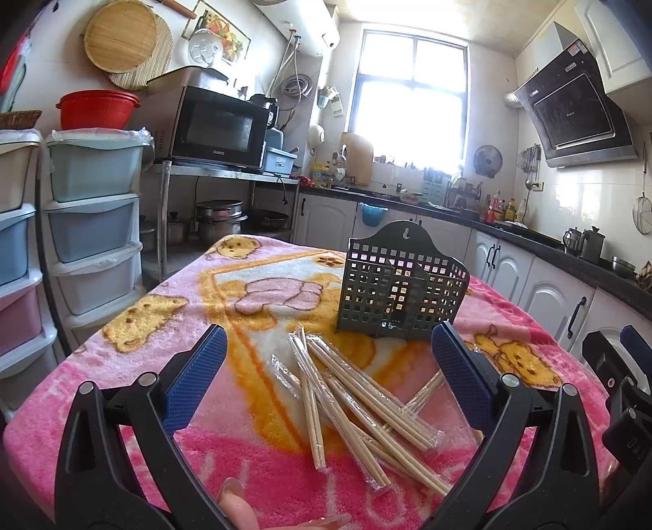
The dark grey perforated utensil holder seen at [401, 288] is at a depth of 13.0in.
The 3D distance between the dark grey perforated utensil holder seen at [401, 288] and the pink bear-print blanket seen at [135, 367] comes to 13.5in.
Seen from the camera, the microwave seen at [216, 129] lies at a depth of 29.2in.
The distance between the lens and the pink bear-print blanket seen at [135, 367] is 7.5in.
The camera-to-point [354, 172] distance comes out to 82.7in.
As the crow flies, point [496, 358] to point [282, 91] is 84.4in.
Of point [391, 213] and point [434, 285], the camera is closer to point [434, 285].
